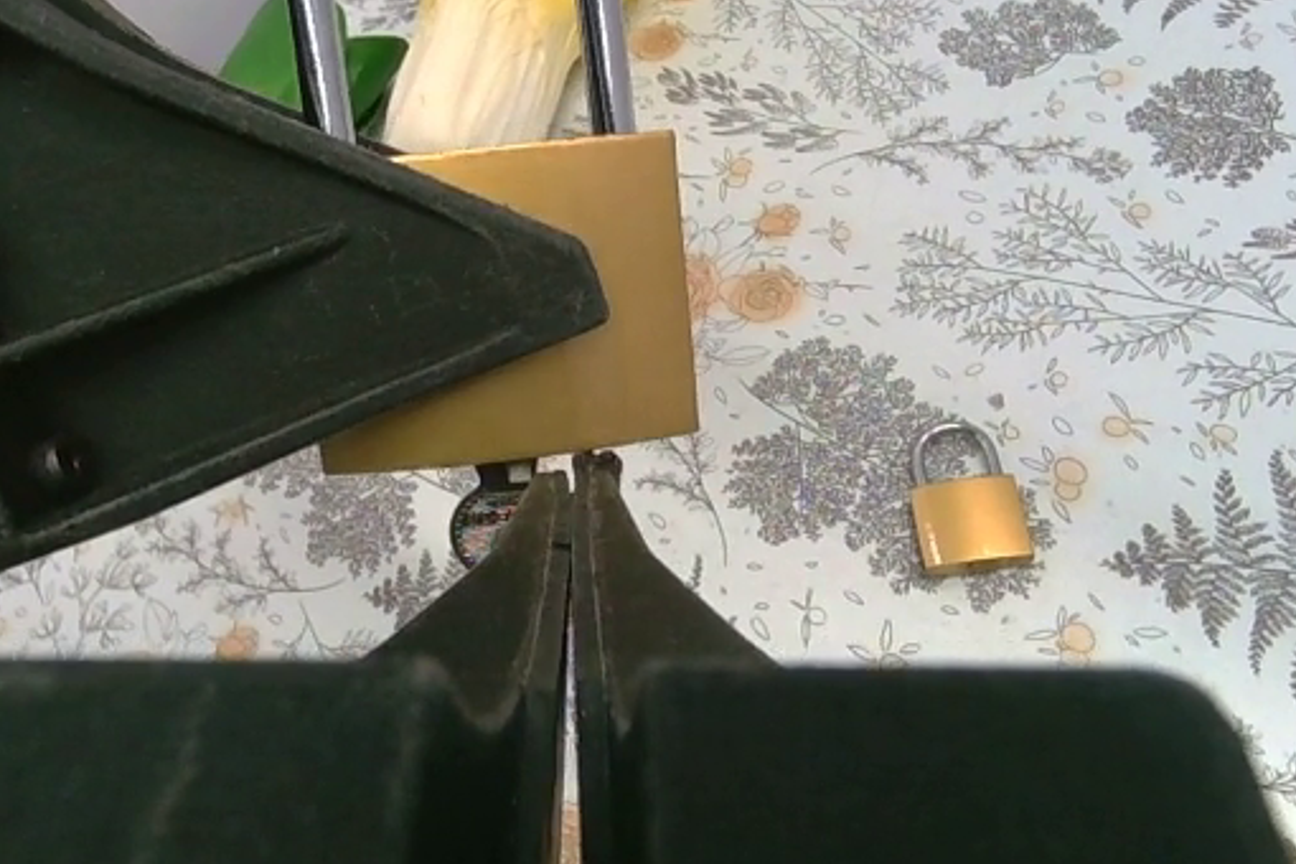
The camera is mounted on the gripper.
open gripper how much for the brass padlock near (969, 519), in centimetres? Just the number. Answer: 3.5
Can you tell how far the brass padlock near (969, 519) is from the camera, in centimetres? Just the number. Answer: 34.8
